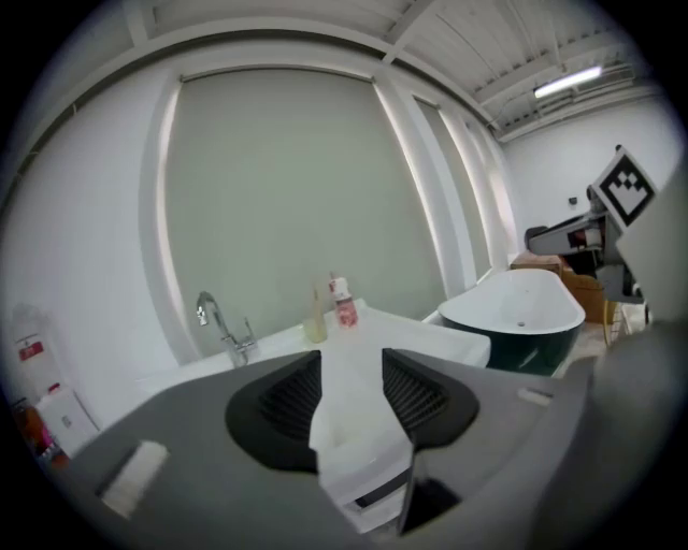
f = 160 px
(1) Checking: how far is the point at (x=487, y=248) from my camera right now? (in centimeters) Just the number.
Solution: 151.4
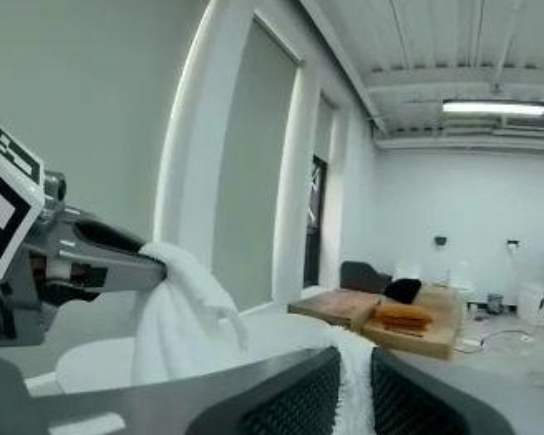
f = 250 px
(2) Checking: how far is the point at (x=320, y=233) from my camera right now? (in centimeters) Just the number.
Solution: 279.3
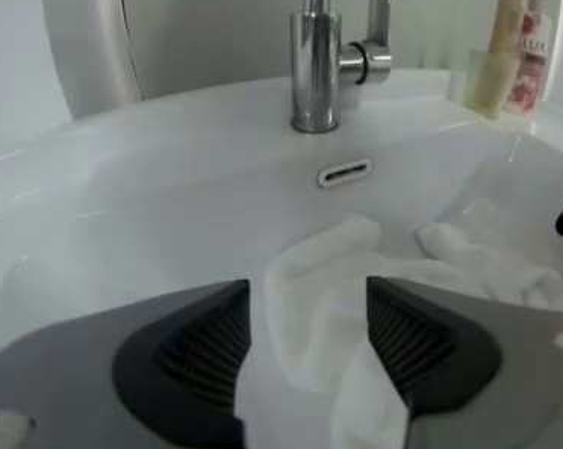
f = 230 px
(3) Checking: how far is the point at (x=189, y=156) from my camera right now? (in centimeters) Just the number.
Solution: 18.6
